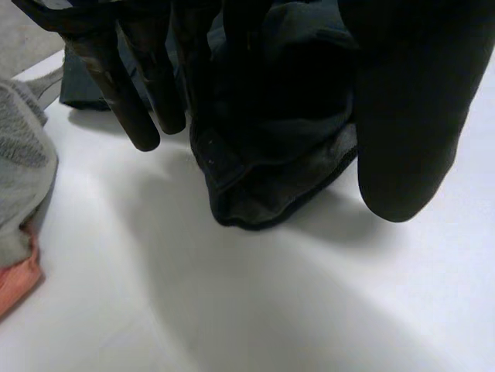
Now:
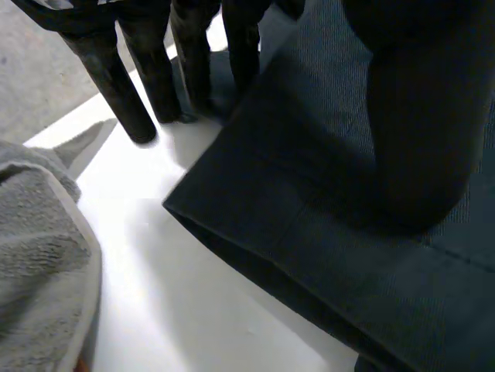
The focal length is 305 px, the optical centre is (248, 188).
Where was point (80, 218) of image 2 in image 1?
[41, 133]
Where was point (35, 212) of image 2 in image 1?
[1, 124]
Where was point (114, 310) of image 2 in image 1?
[62, 197]
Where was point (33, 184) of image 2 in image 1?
[1, 101]
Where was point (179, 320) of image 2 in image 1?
[111, 201]
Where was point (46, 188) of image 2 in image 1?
[11, 106]
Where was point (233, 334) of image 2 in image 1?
[149, 208]
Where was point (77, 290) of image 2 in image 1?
[33, 184]
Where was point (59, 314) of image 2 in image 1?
[15, 198]
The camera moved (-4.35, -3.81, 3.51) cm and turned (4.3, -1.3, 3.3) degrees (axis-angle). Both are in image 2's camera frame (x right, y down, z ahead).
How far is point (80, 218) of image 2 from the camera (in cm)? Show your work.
Same point in image 1: (41, 133)
Lens distortion: small
Without the rotation = (41, 133) rotated by (-4.3, 1.3, -3.3) degrees = (51, 168)
Shift in y = 168 - 218 = -50 px
Pixels from centre = 168 - 188 = -20 px
Depth = (focal length · move down - pixels from centre · move ahead) / shift = (305 · (-3.81) - (-20) · 3.51) / (-50) = (-1162.05 - (-70.2)) / (-50) = -1091.85 / (-50) = 21.8 cm
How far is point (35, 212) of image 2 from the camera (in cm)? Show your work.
Same point in image 1: (1, 124)
Lens distortion: small
Without the rotation = (1, 124) rotated by (-4.3, 1.3, -3.3) degrees = (12, 162)
Shift in y = 162 - 212 = -50 px
Pixels from centre = 162 - 188 = -26 px
Depth = (focal length · move down - pixels from centre · move ahead) / shift = (305 · (-3.81) - (-26) · 3.51) / (-50) = (-1162.05 - (-91.26)) / (-50) = -1070.79 / (-50) = 21.4 cm
